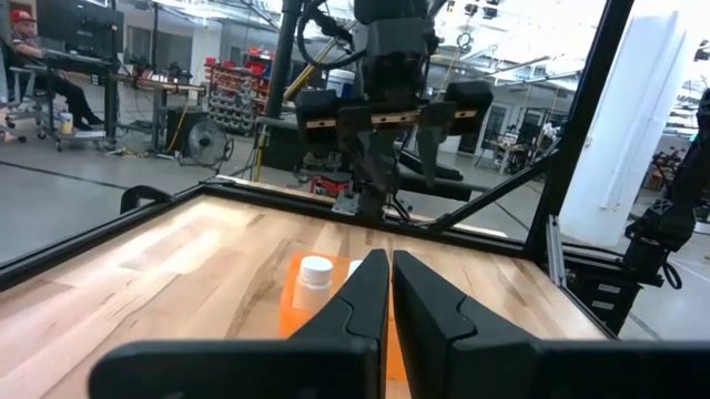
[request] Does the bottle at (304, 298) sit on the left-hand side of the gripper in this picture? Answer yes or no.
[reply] yes
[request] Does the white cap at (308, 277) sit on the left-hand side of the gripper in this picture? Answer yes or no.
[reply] yes
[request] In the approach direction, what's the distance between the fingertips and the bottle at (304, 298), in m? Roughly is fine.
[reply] about 0.22 m
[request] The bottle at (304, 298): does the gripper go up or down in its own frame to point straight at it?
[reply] down
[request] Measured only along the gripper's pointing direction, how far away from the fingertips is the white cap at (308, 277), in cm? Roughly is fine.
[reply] about 25 cm
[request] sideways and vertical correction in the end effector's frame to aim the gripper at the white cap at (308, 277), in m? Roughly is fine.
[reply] left by 0.07 m, down by 0.16 m
